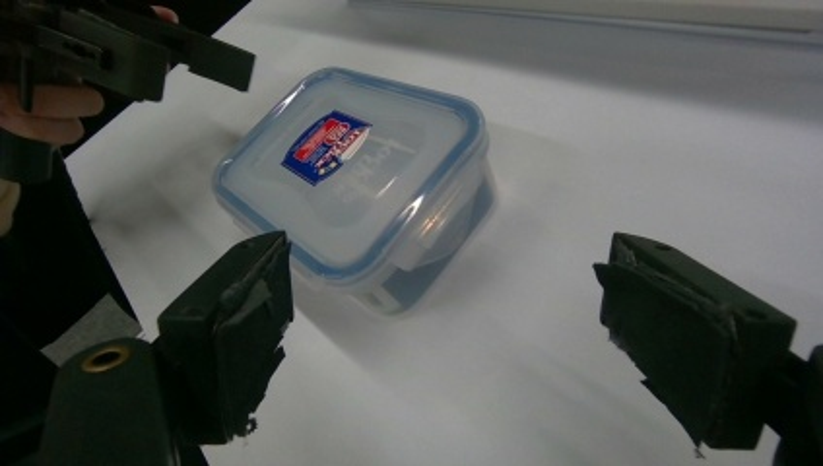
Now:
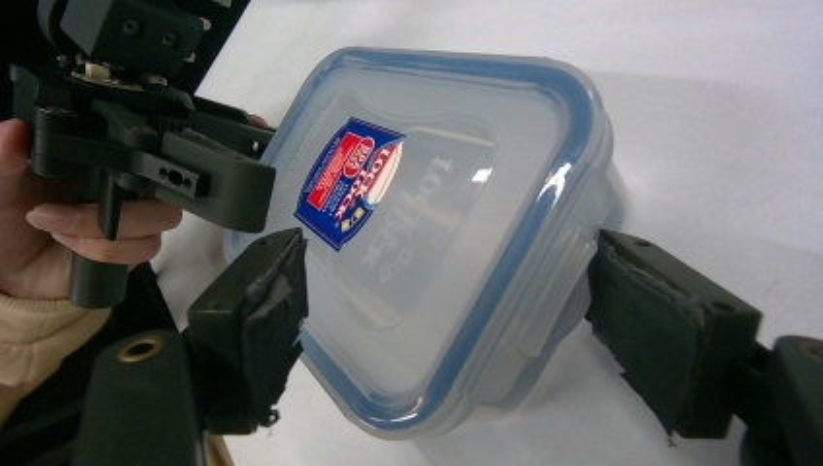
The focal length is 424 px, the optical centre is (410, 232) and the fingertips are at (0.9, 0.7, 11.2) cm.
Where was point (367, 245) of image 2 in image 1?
[336, 183]
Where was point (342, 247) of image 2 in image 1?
[318, 184]
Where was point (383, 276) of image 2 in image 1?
[345, 199]
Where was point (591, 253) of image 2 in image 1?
[466, 198]
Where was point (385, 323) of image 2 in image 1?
[341, 223]
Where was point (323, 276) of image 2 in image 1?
[300, 200]
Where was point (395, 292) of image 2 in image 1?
[351, 208]
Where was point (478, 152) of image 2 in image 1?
[414, 140]
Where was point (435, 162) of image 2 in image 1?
[389, 141]
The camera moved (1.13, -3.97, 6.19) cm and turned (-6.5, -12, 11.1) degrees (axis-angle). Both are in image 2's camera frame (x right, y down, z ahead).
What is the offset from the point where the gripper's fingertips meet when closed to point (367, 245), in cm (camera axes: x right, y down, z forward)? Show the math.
In image 1: (336, 183)
Lens distortion: small
Corrected for the turn = (336, 183) rotated by (6.5, 12, -11.1) degrees = (412, 142)
Disparity in y = 142 - 245 = -103 px
Pixels from centre = 142 - 232 = -90 px
Depth = (focal length * move down - pixels from centre * move ahead) / disparity = (424 * (-3.97) - (-90) * 6.19) / (-103) = (-1683.28 - (-557.1)) / (-103) = -1126.18 / (-103) = 10.9 cm
Right of the camera = (x - centre x) * depth / focal length = (367 - 410) * 10.9 / 424 = -1.1 cm
Down from the camera = (y - centre y) * depth / focal length = (245 - 232) * 10.9 / 424 = 0.3 cm
Offset = (right, down, depth) - fingertips = (-1.1, 0.3, 10.9) - (0.9, 0.7, 11.2) = (-2.0, -0.4, -0.3) cm
Between the fingers? yes
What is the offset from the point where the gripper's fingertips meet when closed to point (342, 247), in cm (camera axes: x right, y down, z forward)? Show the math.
In image 1: (318, 184)
Lens distortion: small
Corrected for the turn = (318, 184) rotated by (6.5, 12, -11.1) degrees = (395, 147)
Disparity in y = 147 - 247 = -100 px
Pixels from centre = 147 - 232 = -85 px
Depth = (focal length * move down - pixels from centre * move ahead) / disparity = (424 * (-3.97) - (-85) * 6.19) / (-100) = (-1683.28 - (-526.15)) / (-100) = -1157.13 / (-100) = 11.6 cm
Right of the camera = (x - centre x) * depth / focal length = (342 - 410) * 11.6 / 424 = -1.9 cm
Down from the camera = (y - centre y) * depth / focal length = (247 - 232) * 11.6 / 424 = 0.4 cm
Offset = (right, down, depth) - fingertips = (-1.9, 0.4, 11.6) - (0.9, 0.7, 11.2) = (-2.8, -0.3, 0.4) cm
Between the fingers? maybe
